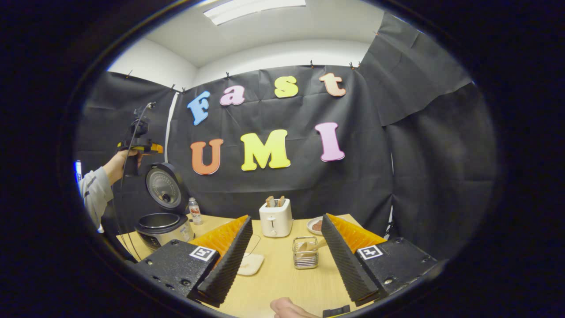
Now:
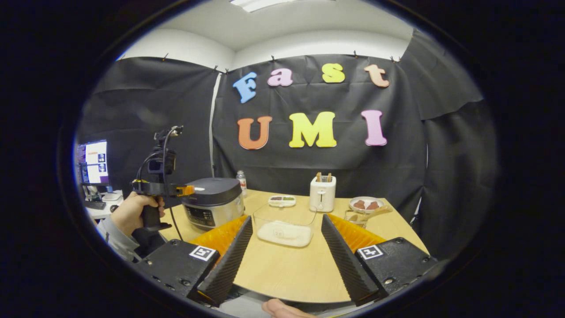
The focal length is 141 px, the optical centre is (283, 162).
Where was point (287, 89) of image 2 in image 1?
[239, 108]
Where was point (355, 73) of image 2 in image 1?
[310, 84]
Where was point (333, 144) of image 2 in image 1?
[287, 164]
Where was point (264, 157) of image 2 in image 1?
[217, 182]
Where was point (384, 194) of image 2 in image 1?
[348, 210]
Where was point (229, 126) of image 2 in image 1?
[183, 151]
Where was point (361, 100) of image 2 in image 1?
[315, 113]
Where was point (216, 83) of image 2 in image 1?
[172, 104]
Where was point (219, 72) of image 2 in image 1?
[176, 92]
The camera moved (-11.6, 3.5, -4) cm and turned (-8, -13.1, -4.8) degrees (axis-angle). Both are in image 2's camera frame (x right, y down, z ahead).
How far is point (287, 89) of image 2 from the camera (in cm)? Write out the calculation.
Same point in image 1: (239, 108)
Lens distortion: too large to triangulate
Depth by eye: about 104.0 cm
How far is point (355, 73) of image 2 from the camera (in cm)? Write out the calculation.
Same point in image 1: (310, 84)
Lens distortion: too large to triangulate
Depth by eye: about 85.1 cm
